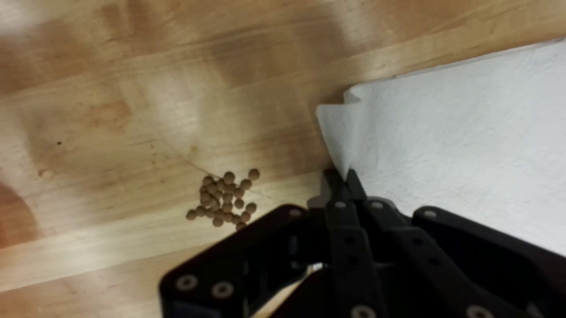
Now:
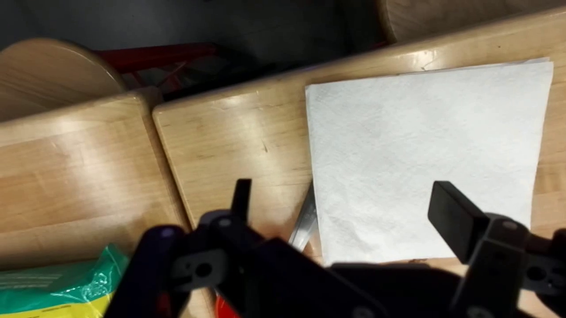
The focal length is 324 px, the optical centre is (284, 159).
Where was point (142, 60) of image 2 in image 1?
out of view
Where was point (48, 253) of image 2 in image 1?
out of view
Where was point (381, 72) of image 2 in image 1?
out of view
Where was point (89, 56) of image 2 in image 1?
out of view
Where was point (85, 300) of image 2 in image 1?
out of view
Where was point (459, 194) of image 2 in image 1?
on the gripper
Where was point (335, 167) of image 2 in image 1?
out of view
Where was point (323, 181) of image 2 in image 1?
out of view
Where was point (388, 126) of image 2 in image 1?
out of view
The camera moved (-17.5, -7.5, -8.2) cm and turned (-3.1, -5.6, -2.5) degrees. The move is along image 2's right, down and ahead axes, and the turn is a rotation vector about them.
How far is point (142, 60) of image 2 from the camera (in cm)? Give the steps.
Match in image 1: out of view, so can't triangulate
Estimated depth ~ 67.9 cm
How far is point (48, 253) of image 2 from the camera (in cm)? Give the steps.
Match in image 1: out of view, so can't triangulate
Estimated depth ~ 30.4 cm
